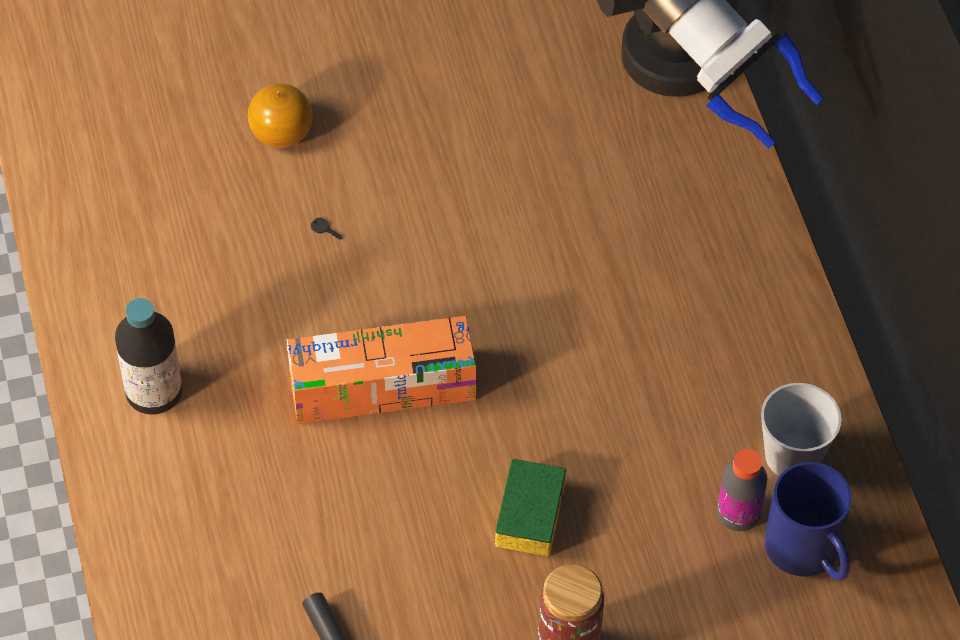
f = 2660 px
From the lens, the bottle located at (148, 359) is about 9 feet away.
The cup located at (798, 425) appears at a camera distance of 10 feet.
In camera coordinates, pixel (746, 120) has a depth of 9 feet.
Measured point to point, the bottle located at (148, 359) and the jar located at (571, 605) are 2 feet apart.
